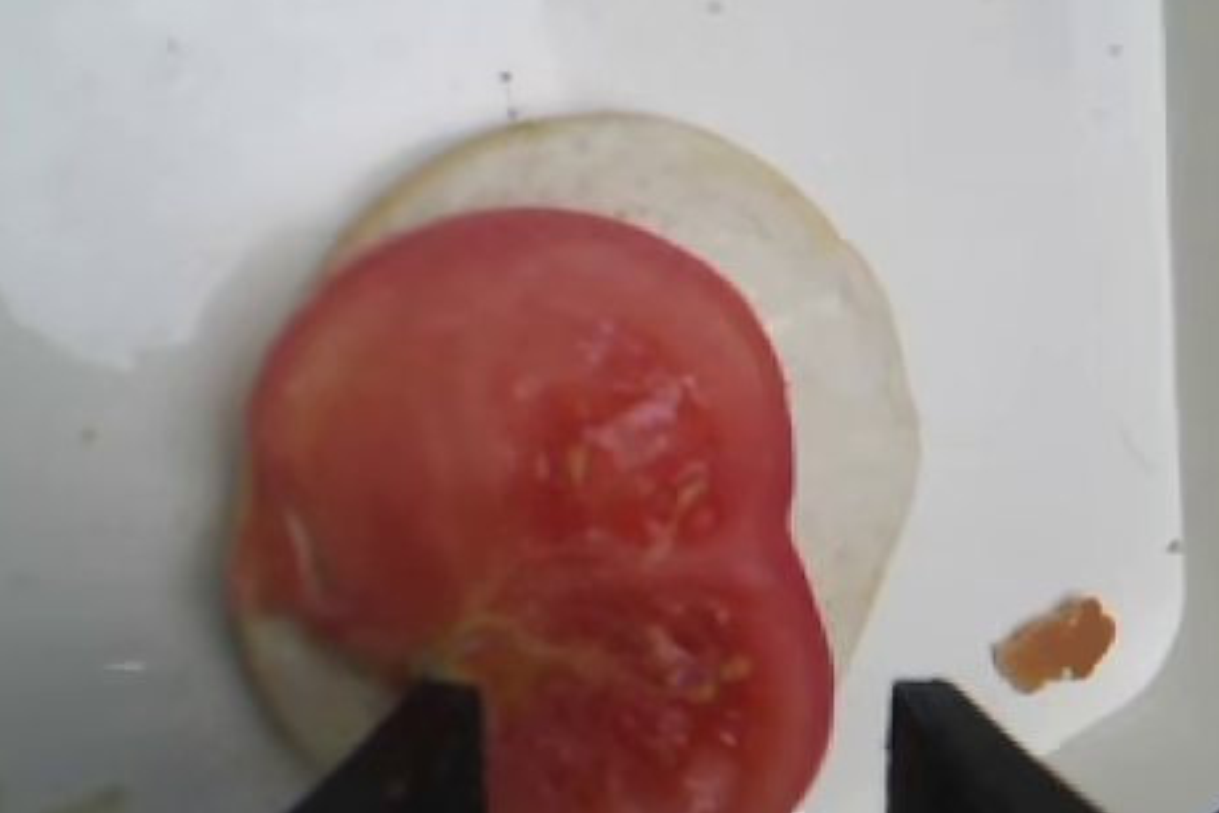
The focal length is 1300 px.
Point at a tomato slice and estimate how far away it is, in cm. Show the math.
Pixel: (521, 455)
Edges: (397, 679), (785, 396)
Size in the image = sqrt((785 - 397)**2 + (679 - 396)**2) = 480 px
Physical size ~ 5.4 cm
Distance = focal length * physical size / size in the image = 1300 * 5.4 / 480 = 14.6 cm
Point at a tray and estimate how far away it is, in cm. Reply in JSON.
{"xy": [112, 118], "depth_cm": 13.2}
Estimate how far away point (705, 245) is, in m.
0.16
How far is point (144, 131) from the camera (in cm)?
13.4
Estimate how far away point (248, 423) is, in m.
0.14
